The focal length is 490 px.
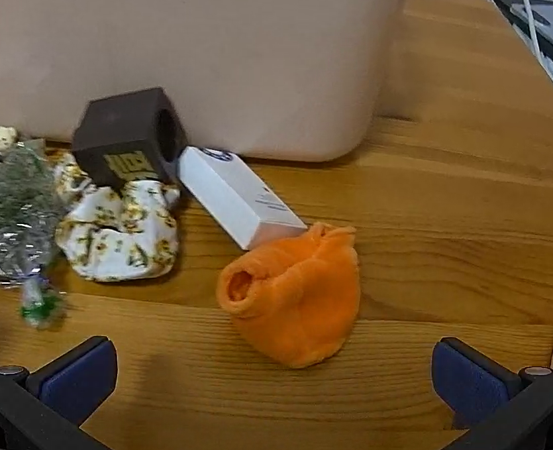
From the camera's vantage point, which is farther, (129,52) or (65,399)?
(129,52)

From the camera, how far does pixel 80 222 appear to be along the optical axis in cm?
20.7

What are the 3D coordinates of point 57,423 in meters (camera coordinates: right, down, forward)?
(-0.036, 0.032, 0.071)

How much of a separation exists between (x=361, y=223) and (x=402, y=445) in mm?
112

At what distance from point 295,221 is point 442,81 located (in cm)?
20.5

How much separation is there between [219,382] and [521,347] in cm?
13.3

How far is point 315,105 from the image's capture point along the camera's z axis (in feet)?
0.761

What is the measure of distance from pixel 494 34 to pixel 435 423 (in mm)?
404

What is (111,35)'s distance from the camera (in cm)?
20.4

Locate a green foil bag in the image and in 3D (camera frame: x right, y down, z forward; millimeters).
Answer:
(10, 216), at (-120, -4, 200)

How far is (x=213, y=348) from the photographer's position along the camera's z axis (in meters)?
0.192

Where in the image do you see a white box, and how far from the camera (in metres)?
[242,199], 0.211 metres

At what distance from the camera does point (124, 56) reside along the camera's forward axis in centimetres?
21.2

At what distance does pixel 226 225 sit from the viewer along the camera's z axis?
0.699 ft

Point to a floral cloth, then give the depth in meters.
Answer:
(122, 236), 0.206 meters

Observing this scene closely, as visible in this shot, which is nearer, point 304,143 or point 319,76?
point 319,76

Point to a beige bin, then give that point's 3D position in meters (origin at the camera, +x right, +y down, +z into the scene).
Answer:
(152,27), at (-0.054, -0.086, 0.200)

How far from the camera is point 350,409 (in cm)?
17.7

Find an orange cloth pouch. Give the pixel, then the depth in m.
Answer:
[295, 292], 0.184 m

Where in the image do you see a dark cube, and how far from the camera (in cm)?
(126, 146), 20.6 cm

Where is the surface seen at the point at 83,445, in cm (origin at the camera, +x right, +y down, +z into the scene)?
(-3.0, 3.3, 6.6)

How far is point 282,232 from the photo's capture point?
8.31 inches

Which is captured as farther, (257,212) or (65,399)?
(257,212)
